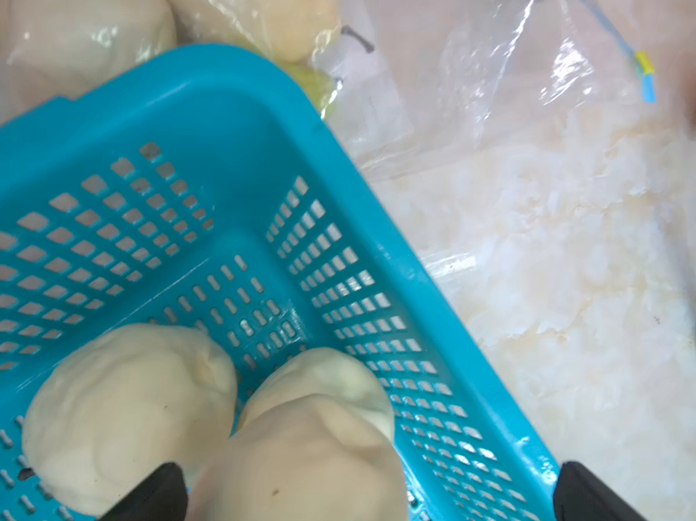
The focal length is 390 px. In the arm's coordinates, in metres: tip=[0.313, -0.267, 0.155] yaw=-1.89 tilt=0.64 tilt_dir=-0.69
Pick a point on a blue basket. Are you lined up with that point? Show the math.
Blue basket: pixel (174, 198)
Spot straight below the gripper: (312, 382)
Offset right in the picture ≈ -0.066 m
Offset up in the picture ≈ 0.084 m
Picture right, in the arm's axes = (cos(yaw), sin(yaw)) = (cos(-1.89), sin(-1.89)) = (-0.314, -0.949)
Picture up, in the arm's axes = (-sin(yaw), cos(yaw)) = (0.949, -0.314)
Move = offset right × picture right + offset up × picture up = -0.066 × (-0.314, -0.949) + 0.084 × (0.949, -0.314) = (0.100, 0.036) m
New position = tip + move = (0.313, -0.267) + (0.100, 0.036) = (0.413, -0.231) m
Distance to move = √(0.100² + 0.036²) = 0.106 m
Lined up (within 0.02 m)? 0.106 ≥ 0.02, so no
